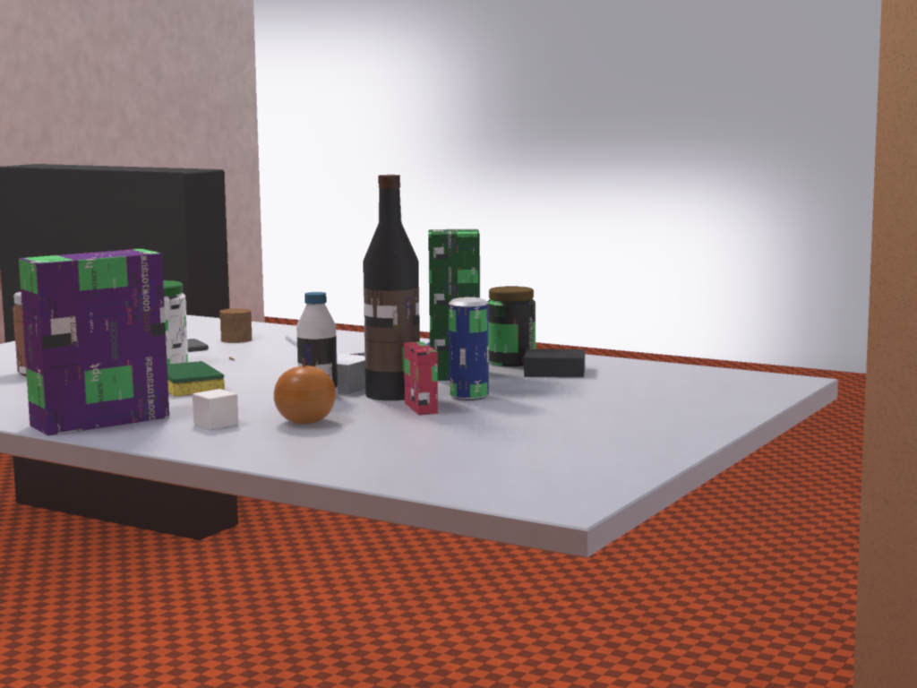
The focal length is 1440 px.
Tell me how far into the scene the spot at <16, 369> sits, measured from the camera.
A) 397 cm
B) 719 cm
C) 219 cm
-> C
Tell me how far into the scene the jar at <510, 324> sits, measured from the camera.
A) 215 cm
B) 447 cm
-> A
Tell me how far into the scene the bottle at <389, 297> sits, measured from the camera.
A) 288 cm
B) 192 cm
-> B
Tell me how far into the scene the cylinder at <235, 325> sits, measured from the camera.
A) 239 cm
B) 465 cm
-> A
Tell me how far into the scene the can at <468, 348> sits, measured from the camera.
A) 193 cm
B) 338 cm
-> A
